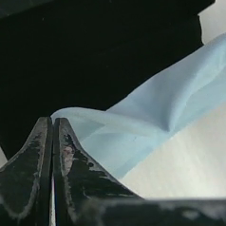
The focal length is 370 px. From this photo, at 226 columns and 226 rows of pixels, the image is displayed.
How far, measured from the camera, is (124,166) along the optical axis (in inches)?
6.93

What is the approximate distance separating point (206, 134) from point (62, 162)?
7.14 inches

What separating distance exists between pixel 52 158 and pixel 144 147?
0.266ft

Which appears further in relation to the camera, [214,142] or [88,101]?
[214,142]

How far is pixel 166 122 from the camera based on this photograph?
175 mm

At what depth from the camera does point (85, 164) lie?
97 millimetres

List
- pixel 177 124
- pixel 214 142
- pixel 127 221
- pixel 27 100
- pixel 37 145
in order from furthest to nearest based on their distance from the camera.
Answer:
pixel 214 142 > pixel 27 100 > pixel 177 124 > pixel 37 145 > pixel 127 221

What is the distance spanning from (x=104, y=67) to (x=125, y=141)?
7.4 cm

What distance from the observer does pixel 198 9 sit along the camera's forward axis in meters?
0.257

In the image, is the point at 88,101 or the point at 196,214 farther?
the point at 88,101

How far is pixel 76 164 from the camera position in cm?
9.6

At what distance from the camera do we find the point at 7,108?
20.7 cm

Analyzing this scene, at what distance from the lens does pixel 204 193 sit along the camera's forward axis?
0.254 metres

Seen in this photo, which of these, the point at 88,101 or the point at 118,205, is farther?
the point at 88,101

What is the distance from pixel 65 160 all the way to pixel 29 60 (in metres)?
0.121

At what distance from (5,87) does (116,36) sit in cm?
7.7

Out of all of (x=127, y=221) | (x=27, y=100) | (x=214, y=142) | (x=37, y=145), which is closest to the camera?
(x=127, y=221)

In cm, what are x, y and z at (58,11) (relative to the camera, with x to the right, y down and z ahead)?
(-3.1, -5.8, 20.5)

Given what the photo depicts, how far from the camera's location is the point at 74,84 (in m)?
0.223

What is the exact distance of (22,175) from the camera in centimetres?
8.8

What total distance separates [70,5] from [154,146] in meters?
0.093

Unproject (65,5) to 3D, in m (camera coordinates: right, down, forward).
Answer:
(-0.027, -0.062, 0.206)

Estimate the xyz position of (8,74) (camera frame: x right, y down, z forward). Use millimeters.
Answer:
(-59, -21, 201)
